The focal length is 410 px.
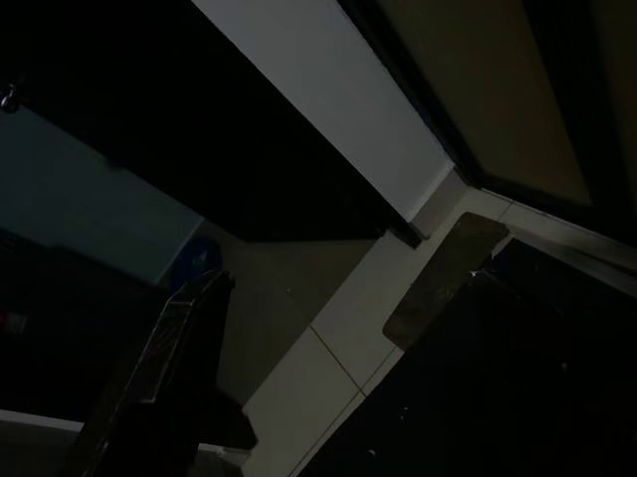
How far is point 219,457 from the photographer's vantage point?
1.036 meters

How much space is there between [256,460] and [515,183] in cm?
96.5

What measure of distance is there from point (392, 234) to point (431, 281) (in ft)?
0.690

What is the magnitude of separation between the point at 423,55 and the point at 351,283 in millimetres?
652

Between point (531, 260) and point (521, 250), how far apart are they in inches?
1.45

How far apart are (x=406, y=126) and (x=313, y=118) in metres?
0.243

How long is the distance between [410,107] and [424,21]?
0.795 ft

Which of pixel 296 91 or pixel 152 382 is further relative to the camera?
pixel 296 91

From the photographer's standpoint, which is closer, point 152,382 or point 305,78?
point 152,382

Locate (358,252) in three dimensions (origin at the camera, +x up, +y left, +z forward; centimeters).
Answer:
(-5.4, -11.0, 124.4)

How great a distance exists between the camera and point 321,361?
1114 mm

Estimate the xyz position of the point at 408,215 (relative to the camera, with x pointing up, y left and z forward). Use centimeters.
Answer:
(5.2, -22.0, 104.5)

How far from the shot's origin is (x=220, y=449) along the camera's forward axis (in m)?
1.028

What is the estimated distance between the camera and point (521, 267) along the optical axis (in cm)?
90.9

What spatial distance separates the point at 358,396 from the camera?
98.5 cm

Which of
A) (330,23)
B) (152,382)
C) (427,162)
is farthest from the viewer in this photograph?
(427,162)

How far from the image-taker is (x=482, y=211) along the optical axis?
105.0cm

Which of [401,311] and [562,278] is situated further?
[401,311]

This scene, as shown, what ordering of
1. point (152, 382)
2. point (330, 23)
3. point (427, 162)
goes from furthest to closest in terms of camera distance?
point (427, 162) → point (330, 23) → point (152, 382)

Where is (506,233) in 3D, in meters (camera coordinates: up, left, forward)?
(0.005, -0.440, 0.975)

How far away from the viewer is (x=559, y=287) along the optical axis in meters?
0.839

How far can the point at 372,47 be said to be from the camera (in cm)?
82.2

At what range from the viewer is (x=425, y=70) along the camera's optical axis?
0.817 m
